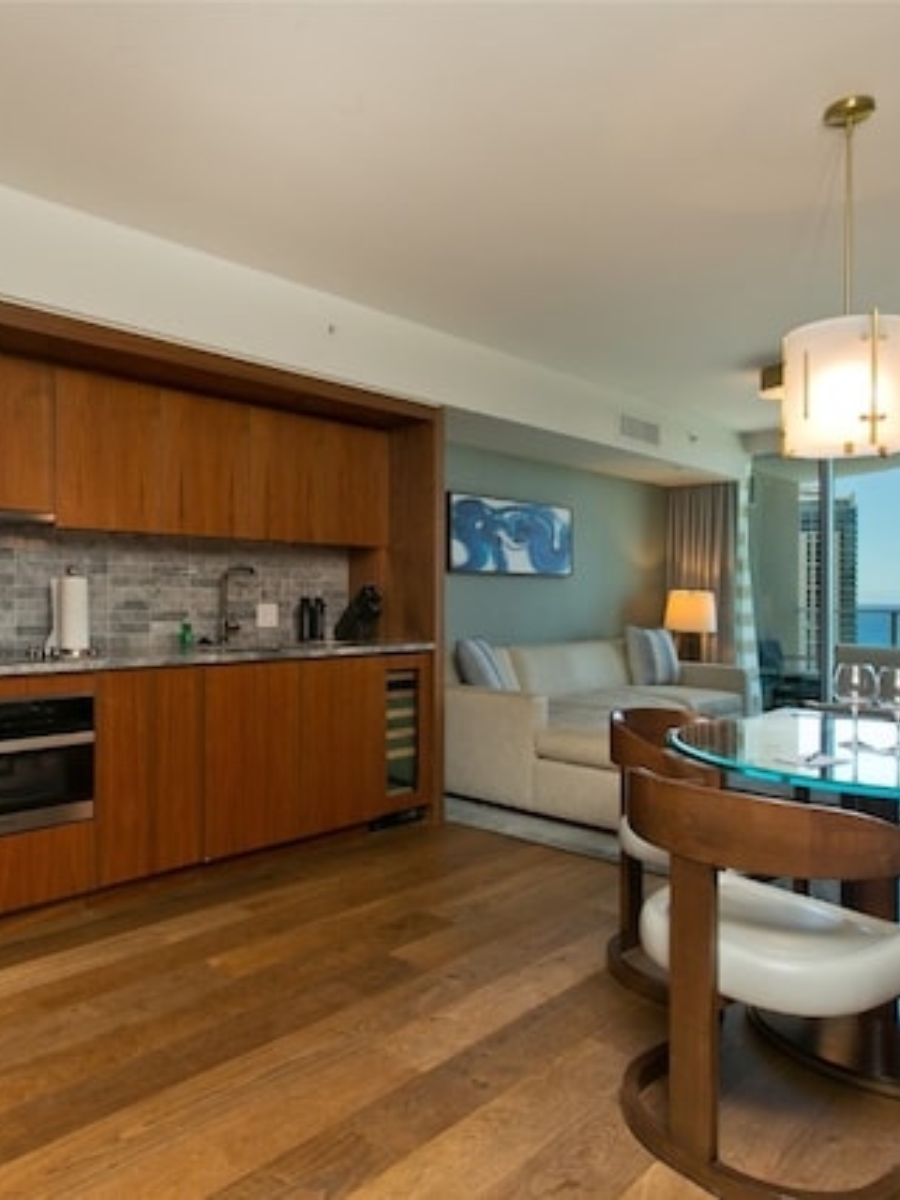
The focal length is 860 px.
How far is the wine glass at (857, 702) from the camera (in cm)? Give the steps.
Edge pixels: (856, 663), (858, 750)
Physical size ≈ 26.1 cm
Apparent size = √((858 - 856)² + (750 - 663)²) = 87 px
Depth = focal length × physical size / apparent size = 860 × 26.1 / 87 = 258.0 cm
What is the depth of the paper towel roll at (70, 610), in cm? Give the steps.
Edge pixels: (70, 574), (70, 656)
Physical size ≈ 34.2 cm
Apparent size = 656 - 574 = 82 px
Depth = focal length × physical size / apparent size = 860 × 34.2 / 82 = 358.7 cm
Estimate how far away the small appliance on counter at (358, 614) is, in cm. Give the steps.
Edge pixels: (364, 584), (364, 643)
Physical size ≈ 32.6 cm
Apparent size = 643 - 584 = 59 px
Depth = focal length × physical size / apparent size = 860 × 32.6 / 59 = 475.2 cm
